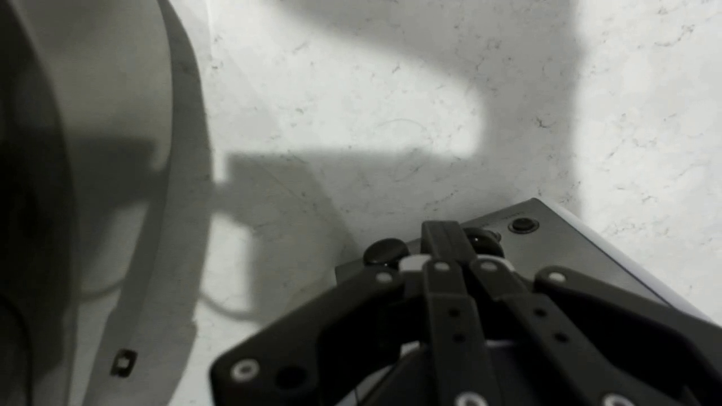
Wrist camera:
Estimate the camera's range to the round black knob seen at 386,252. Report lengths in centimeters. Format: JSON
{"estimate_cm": 21.6}
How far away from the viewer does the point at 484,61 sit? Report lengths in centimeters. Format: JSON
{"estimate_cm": 23.4}
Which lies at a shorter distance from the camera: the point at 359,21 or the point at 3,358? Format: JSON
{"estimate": "point at 3,358"}
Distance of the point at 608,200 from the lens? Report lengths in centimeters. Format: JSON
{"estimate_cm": 29.2}
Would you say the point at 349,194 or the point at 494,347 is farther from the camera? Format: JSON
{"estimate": "point at 349,194"}
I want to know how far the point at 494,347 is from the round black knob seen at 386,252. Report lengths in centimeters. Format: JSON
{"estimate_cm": 12.3}
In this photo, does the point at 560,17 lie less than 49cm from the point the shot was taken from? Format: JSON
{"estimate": true}
